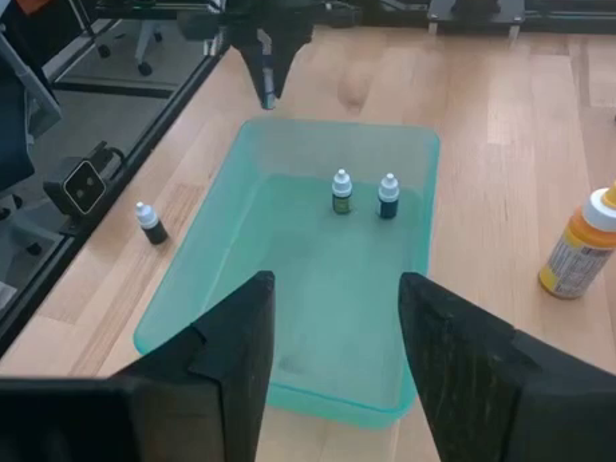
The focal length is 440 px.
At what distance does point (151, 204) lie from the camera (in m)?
0.459

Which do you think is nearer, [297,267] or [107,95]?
[297,267]

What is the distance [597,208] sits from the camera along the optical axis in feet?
0.938

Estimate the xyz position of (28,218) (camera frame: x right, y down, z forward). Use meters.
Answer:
(-0.973, -0.042, 1.474)

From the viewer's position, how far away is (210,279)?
38.5 cm

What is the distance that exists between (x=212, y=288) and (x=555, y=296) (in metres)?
0.284

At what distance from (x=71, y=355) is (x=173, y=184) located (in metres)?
0.205

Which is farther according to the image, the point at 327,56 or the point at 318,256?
the point at 327,56

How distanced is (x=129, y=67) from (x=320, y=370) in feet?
8.160

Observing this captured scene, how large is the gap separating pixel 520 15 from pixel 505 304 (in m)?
0.446

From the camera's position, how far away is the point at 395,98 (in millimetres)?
541

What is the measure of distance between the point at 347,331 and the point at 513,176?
239 mm

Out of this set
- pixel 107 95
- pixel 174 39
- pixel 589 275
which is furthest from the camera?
pixel 174 39

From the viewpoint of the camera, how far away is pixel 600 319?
0.337 meters

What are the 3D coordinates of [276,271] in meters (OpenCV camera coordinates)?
(-0.029, 0.036, 0.389)

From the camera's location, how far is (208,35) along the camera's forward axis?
42.0 cm

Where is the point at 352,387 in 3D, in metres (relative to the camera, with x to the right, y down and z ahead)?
(0.032, 0.114, 0.318)

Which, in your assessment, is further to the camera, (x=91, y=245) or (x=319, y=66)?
(x=319, y=66)

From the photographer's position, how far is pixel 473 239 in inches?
15.52

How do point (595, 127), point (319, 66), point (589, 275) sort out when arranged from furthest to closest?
1. point (319, 66)
2. point (595, 127)
3. point (589, 275)

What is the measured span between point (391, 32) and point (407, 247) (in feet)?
1.321

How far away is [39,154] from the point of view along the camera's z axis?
1.919 metres

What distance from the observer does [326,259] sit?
392 millimetres
